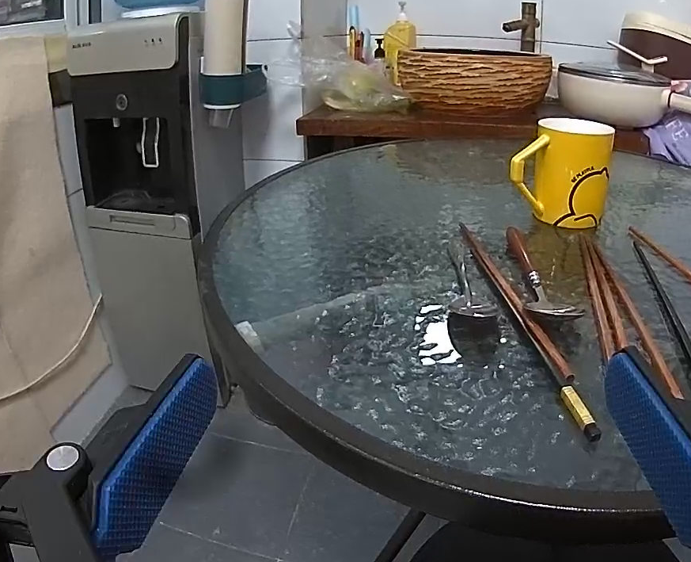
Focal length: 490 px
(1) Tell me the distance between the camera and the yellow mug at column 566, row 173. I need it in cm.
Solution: Its depth is about 44.9 cm.
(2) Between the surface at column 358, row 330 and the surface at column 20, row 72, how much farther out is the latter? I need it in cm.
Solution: 44.7 cm behind.
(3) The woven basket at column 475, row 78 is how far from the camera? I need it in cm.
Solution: Roughly 95.0 cm.
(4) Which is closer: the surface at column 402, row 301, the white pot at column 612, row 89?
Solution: Going with the surface at column 402, row 301.
